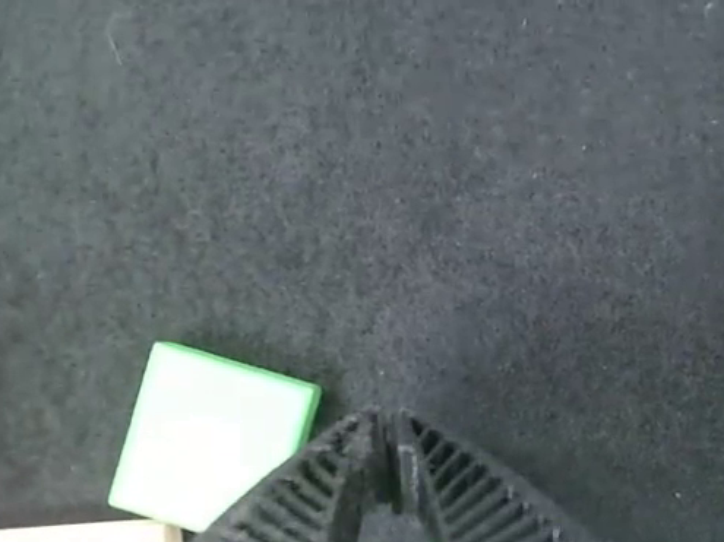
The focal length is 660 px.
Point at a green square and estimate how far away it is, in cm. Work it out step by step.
Location: (215, 430)
Edges: (189, 529), (239, 362)
Apparent size = √((239 - 189)² + (529 - 362)²) = 174 px
Real size ≈ 3.5 cm
Depth = focal length · real size / apparent size = 660 · 3.5 / 174 = 13.3 cm
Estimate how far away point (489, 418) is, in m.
0.14
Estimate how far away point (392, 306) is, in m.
0.14
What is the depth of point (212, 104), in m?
0.15
